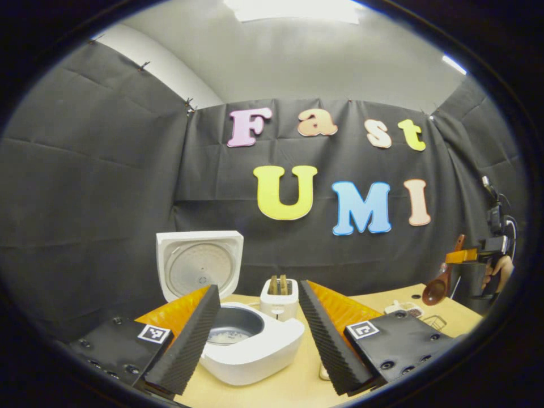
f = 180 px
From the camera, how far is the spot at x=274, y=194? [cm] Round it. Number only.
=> 57
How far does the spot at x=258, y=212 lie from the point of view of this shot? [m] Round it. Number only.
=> 0.58
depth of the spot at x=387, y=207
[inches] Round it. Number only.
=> 21
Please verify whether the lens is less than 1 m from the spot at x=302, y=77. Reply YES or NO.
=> NO
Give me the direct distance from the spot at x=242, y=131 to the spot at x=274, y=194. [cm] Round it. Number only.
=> 29
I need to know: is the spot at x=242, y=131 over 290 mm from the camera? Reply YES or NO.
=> YES
